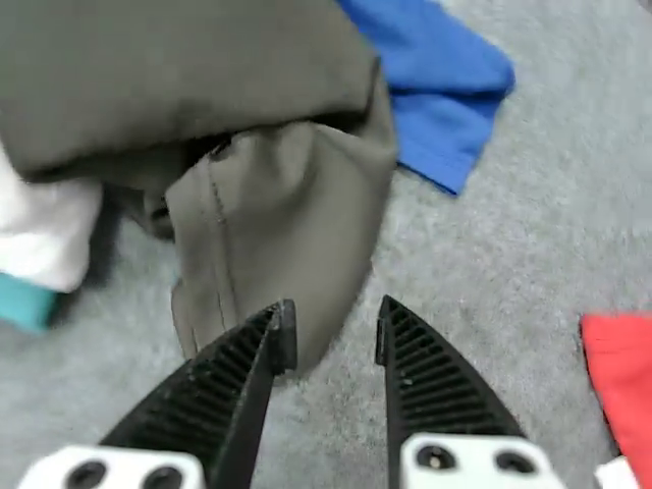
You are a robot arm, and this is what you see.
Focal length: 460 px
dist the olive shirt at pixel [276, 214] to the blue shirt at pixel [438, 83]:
11.8 cm
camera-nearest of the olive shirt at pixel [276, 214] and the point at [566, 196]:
the olive shirt at pixel [276, 214]
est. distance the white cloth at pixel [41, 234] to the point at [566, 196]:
23.9 cm
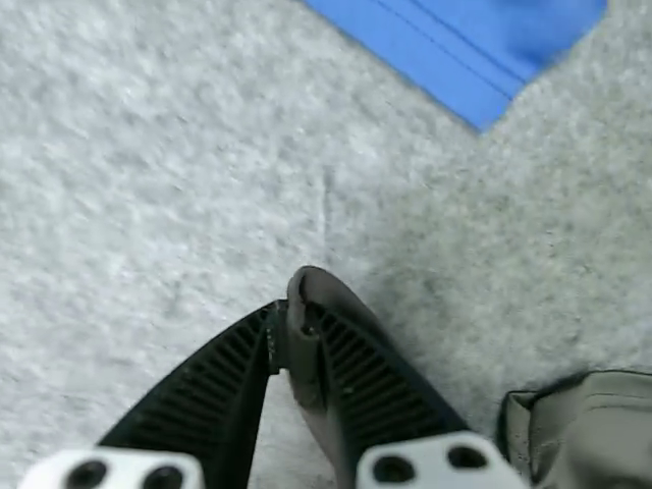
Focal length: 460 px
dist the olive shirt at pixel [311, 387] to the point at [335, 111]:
8.6 cm
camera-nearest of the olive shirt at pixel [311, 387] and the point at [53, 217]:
the olive shirt at pixel [311, 387]
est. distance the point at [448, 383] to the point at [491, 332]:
2.9 cm
